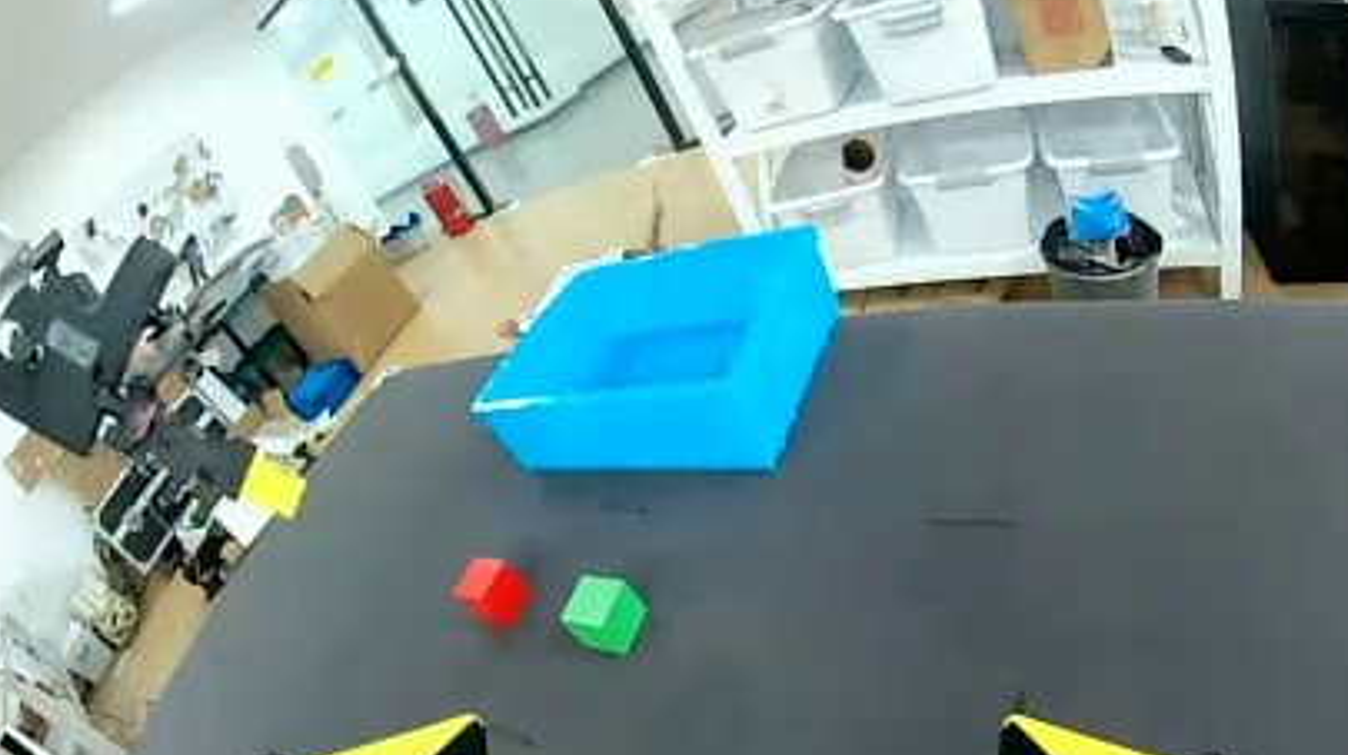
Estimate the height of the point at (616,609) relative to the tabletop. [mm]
22 millimeters
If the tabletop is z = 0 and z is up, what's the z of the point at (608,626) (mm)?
21 millimeters
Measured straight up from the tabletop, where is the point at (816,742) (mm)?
0 millimeters
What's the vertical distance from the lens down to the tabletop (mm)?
273 millimeters
